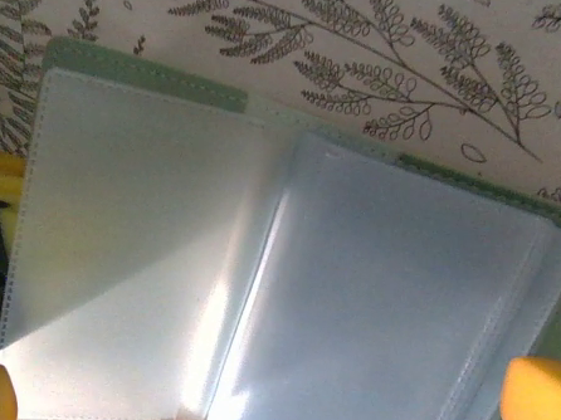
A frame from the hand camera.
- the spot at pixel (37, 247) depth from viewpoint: 11.6 cm
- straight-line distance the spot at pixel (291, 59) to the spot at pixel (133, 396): 10.7 cm
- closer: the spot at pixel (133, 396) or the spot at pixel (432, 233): The spot at pixel (432, 233)
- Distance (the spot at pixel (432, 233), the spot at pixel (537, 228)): 2.4 cm
